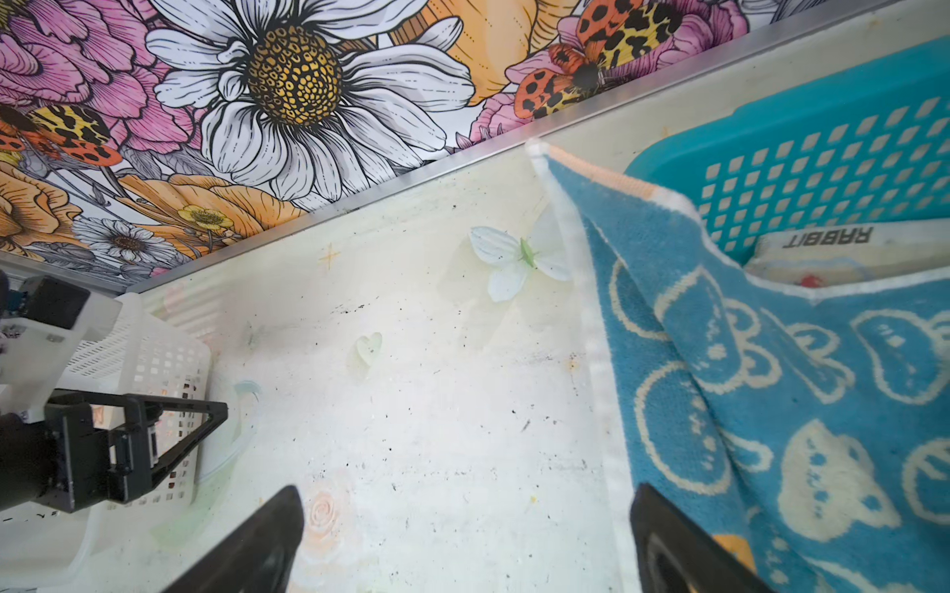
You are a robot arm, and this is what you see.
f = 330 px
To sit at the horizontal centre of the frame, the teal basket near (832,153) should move left.
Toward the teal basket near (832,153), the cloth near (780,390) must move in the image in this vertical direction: up.
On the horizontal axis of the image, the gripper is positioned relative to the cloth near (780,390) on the left.
